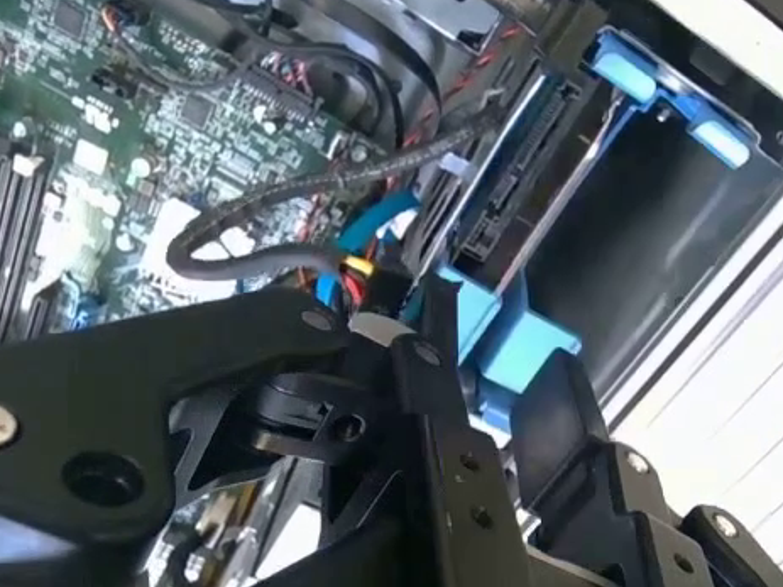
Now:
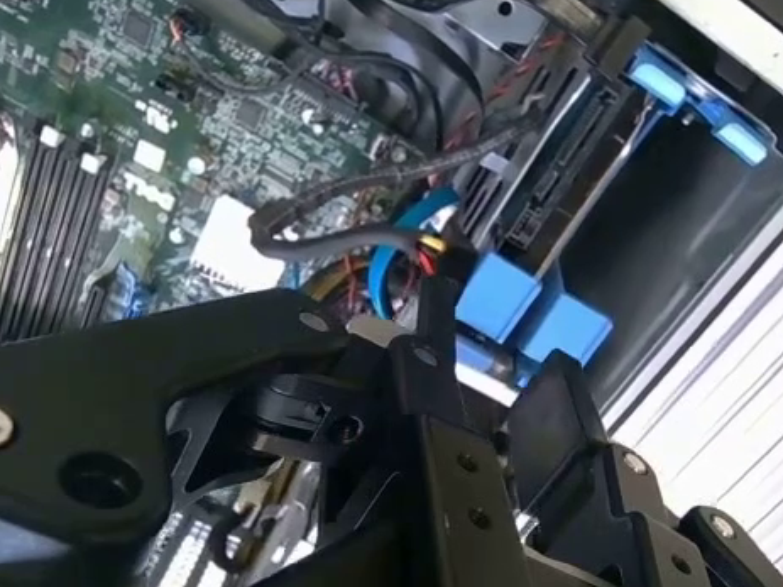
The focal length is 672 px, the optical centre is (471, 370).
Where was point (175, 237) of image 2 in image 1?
[122, 244]
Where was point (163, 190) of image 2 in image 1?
[107, 194]
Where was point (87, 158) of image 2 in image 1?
[19, 159]
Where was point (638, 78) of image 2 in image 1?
[601, 70]
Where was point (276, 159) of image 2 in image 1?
[227, 160]
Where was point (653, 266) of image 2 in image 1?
[629, 276]
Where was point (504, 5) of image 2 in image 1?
out of view
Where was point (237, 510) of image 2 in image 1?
[200, 529]
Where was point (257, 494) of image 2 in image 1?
[221, 514]
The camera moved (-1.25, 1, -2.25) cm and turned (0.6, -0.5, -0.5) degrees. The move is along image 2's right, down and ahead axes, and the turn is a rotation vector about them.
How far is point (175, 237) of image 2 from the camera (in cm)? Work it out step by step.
Match in image 1: (122, 244)
Lens distortion: small
With the camera's turn undone = (122, 244) rotated by (-0.6, 0.5, 0.5) degrees = (131, 249)
Disparity in x = 131 - 175 = -44 px
Pixels from centre = 131 - 471 = -340 px
Depth = (focal length * move right - pixels from centre * move ahead) / disparity = (672 * (-1.25) - (-340) * (-2.25)) / (-44) = (-840 - 765) / (-44) = -1605 / (-44) = 36.5 cm
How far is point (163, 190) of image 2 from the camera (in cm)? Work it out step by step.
Match in image 1: (107, 194)
Lens distortion: small
With the camera's turn undone = (107, 194) rotated by (-0.6, 0.5, 0.5) degrees = (117, 199)
Disparity in x = 117 - 163 = -46 px
Pixels from centre = 117 - 471 = -354 px
Depth = (focal length * move right - pixels from centre * move ahead) / disparity = (672 * (-1.25) - (-354) * (-2.25)) / (-46) = (-840 - 796.5) / (-46) = -1636.5 / (-46) = 35.6 cm
